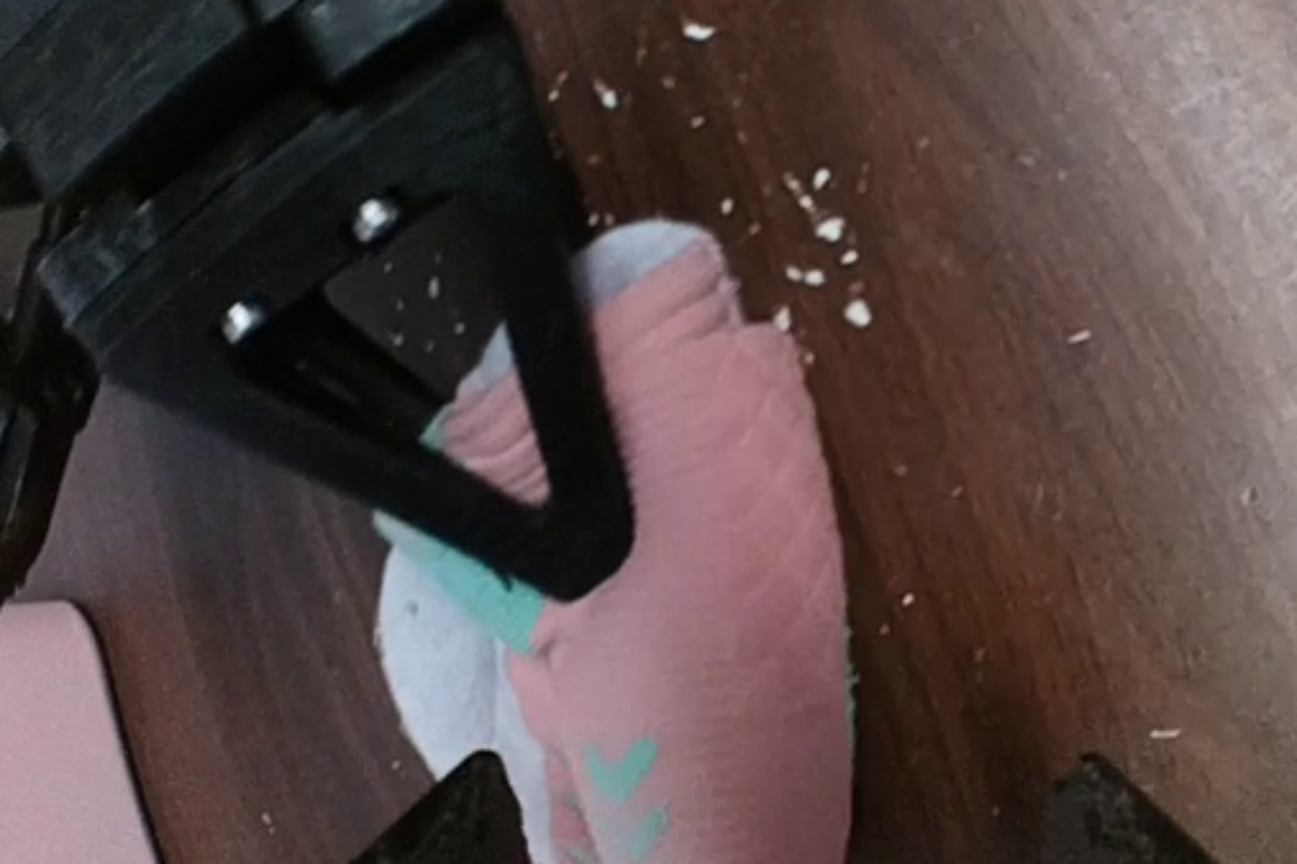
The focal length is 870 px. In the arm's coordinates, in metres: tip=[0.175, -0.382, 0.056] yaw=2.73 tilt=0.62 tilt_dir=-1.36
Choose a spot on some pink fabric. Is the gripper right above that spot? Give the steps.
Pink fabric: pixel (706, 655)
Going straight down, the gripper lands at: (852, 739)
Gap right in the image: about -0.017 m
Gap up in the image: about 0.014 m
Image right, in the arm's axes = (cos(yaw), sin(yaw)) = (cos(2.73), sin(2.73)) = (-0.916, 0.400)
Image up, in the arm's axes = (-sin(yaw), cos(yaw)) = (-0.400, -0.916)
Move = gap right * image right + gap up * image up = -0.017 * (-0.916, 0.400) + 0.014 * (-0.400, -0.916) = (0.010, -0.020) m
New position = tip + move = (0.175, -0.382) + (0.010, -0.020) = (0.185, -0.402) m
Length of the move = sqrt(0.010^2 + (-0.020)^2) = 0.022 m
Lined up (within 0.02 m)? 0.022 >= 0.02, so no
